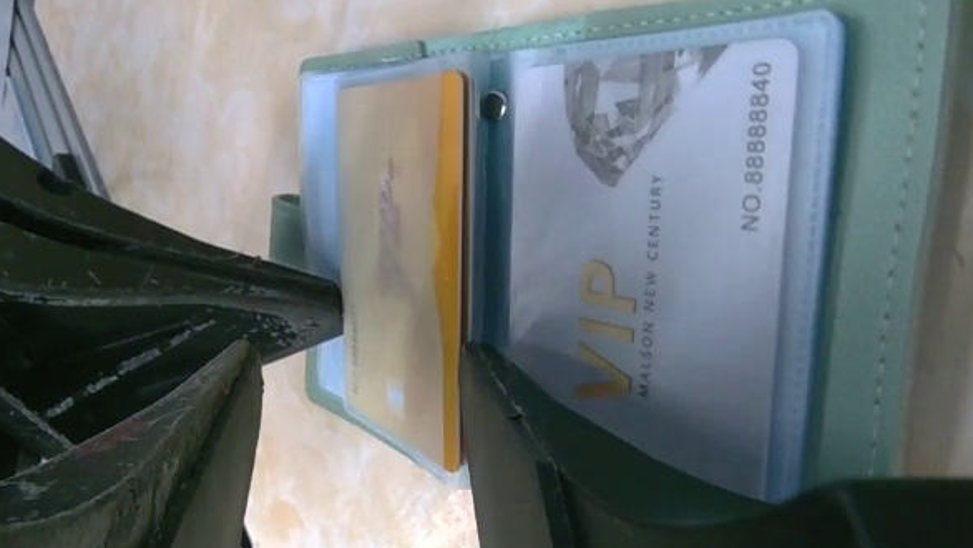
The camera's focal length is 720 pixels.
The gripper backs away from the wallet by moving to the left.
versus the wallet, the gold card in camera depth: farther
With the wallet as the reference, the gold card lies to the left in the picture.
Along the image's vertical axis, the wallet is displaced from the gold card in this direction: up.
